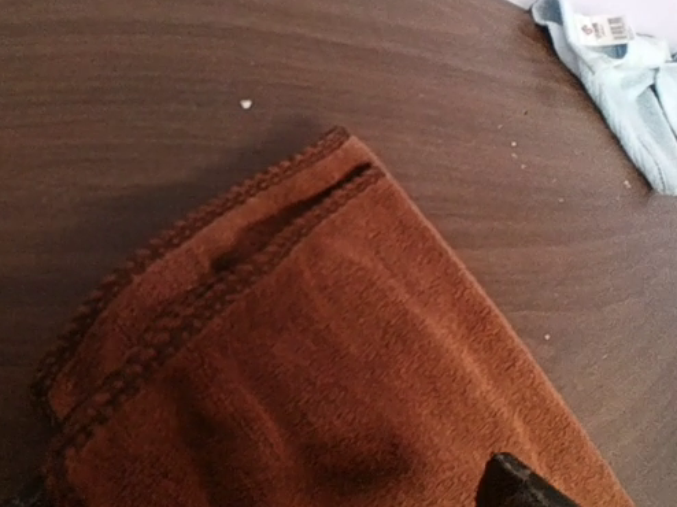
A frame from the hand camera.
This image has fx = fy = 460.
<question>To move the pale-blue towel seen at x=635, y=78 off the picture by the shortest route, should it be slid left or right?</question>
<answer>right</answer>
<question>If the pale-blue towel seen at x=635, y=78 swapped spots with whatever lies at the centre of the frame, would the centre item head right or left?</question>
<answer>right</answer>
